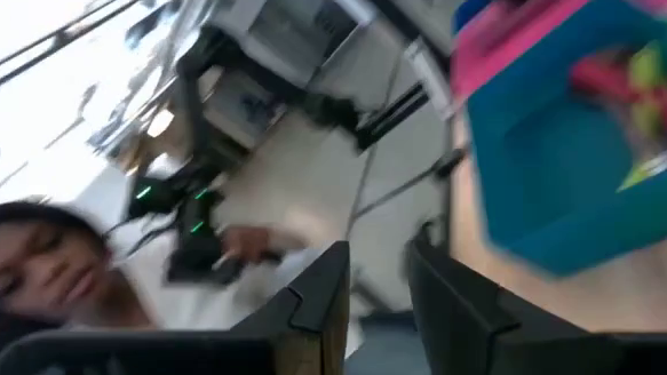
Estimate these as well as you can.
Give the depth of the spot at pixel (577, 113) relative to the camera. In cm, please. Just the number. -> 38.3
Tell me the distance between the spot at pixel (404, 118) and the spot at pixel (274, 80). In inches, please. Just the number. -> 10.9
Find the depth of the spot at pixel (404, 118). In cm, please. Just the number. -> 77.0
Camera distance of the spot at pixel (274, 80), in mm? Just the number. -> 749
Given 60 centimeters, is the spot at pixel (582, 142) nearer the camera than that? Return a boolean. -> True
